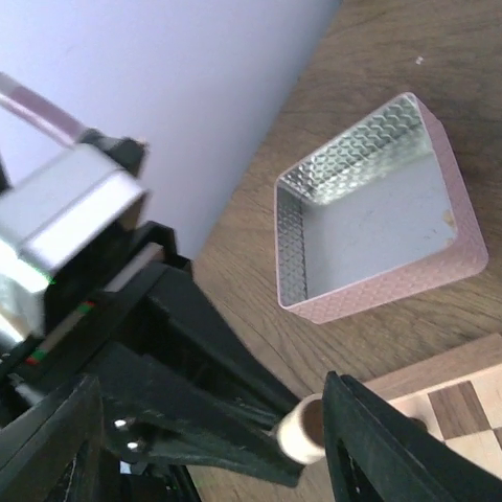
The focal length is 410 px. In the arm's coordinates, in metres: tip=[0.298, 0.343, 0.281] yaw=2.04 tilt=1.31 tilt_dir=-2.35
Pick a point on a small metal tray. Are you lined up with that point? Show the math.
Small metal tray: at (378, 227)
Going straight down, the gripper lands: right of the image
Gap right in the image ≈ -0.042 m
Gap up in the image ≈ 0.245 m
Image right, in the arm's axes = (cos(yaw), sin(yaw)) = (cos(2.04), sin(2.04)) = (-0.452, 0.892)
Image up, in the arm's axes = (-sin(yaw), cos(yaw)) = (-0.892, -0.452)
Move = gap right · image right + gap up · image up = -0.042 · (-0.452, 0.892) + 0.245 · (-0.892, -0.452) = (-0.200, -0.148) m
Target = tip + move = (0.298, 0.343) + (-0.200, -0.148) = (0.098, 0.195) m
Distance to move = √((-0.200)² + (-0.148)²) = 0.249 m
Lined up (within 0.02 m)? 0.249 ≥ 0.02, so no
